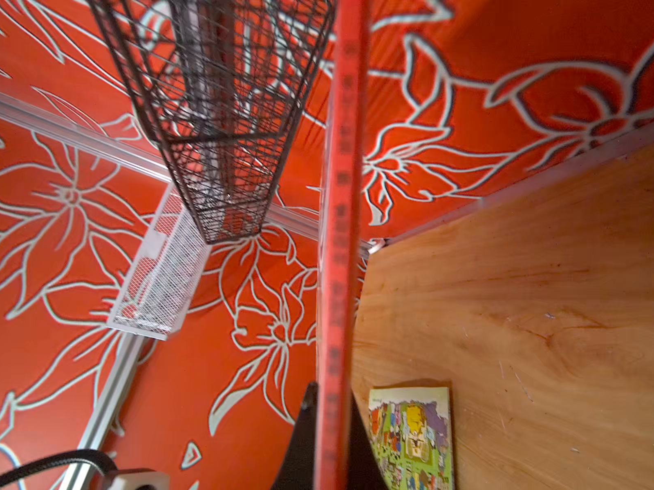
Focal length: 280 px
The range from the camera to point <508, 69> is 23 cm.
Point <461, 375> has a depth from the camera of 32 cm.
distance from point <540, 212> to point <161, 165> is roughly 68 cm
